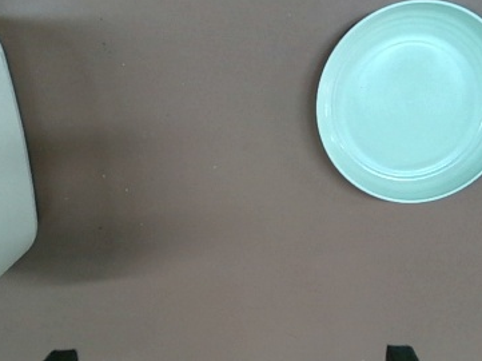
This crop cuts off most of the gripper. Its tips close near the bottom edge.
How should the TCP move, along its own three axes, to reach the pale mint-green plate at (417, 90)?
A: left 16 centimetres, down 10 centimetres, forward 36 centimetres B: left 16 centimetres, up 10 centimetres, forward 36 centimetres C: right 16 centimetres, down 10 centimetres, forward 36 centimetres D: right 16 centimetres, up 10 centimetres, forward 36 centimetres
Answer: D
